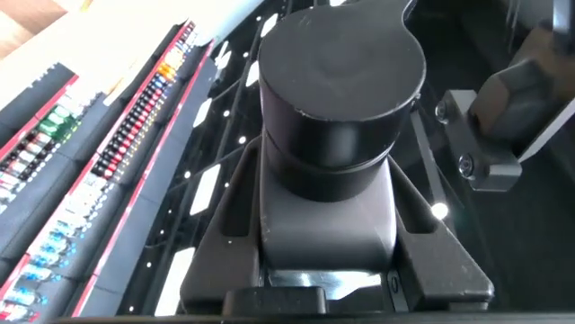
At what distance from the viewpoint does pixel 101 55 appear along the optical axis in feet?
2.792

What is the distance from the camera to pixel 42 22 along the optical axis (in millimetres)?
765

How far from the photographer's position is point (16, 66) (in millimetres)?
604

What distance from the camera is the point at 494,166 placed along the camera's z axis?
0.204m

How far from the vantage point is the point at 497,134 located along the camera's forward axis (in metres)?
0.212

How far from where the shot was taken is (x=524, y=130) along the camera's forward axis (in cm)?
20.6
